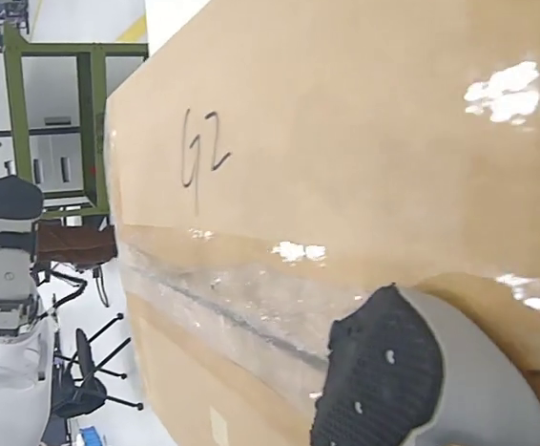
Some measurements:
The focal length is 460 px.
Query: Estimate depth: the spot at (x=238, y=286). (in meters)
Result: The camera is 0.183 m from the spot at (x=238, y=286).
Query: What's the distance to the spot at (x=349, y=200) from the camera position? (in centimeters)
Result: Approximately 12.3 cm.
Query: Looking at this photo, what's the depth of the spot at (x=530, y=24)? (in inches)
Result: 3.4 in.
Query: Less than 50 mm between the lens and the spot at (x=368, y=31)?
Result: No.
